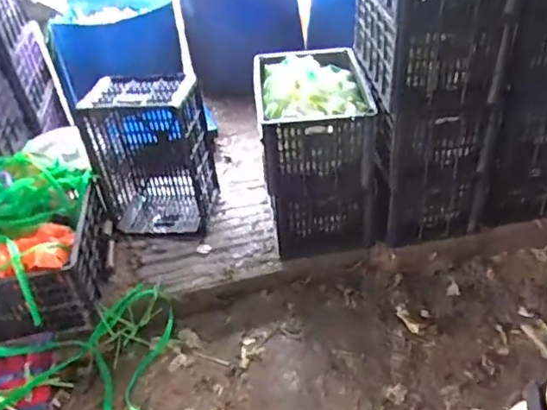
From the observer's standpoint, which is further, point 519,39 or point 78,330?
point 78,330

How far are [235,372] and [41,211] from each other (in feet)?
2.09

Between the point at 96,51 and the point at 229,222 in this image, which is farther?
the point at 96,51

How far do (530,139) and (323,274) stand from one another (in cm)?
65.4

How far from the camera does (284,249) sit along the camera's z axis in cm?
147.9

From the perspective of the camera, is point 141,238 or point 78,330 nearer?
point 78,330

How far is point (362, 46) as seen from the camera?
4.565ft

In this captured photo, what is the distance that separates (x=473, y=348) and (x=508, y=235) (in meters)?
0.33

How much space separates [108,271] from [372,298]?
2.425ft

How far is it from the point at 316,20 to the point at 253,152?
584mm

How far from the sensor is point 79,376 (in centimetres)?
143.7

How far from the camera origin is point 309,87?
1.35 metres

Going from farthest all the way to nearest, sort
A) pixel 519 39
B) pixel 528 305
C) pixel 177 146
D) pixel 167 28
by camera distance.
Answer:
1. pixel 167 28
2. pixel 177 146
3. pixel 528 305
4. pixel 519 39

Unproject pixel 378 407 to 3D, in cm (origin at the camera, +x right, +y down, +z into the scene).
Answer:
(24.9, 48.0, 126.6)

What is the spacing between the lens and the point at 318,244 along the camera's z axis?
1.49 m

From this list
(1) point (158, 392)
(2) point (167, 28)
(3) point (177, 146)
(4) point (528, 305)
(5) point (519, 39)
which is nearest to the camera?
(5) point (519, 39)

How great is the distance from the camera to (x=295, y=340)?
1.41m

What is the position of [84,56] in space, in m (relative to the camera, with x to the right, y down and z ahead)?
(-0.625, -0.495, 1.900)

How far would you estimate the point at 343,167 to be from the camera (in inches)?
53.09

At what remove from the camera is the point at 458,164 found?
1.39 m

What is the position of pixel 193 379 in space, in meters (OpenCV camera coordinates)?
(-0.197, 0.436, 1.379)

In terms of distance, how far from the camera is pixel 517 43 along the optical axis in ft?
3.85

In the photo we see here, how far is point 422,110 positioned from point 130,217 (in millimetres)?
953
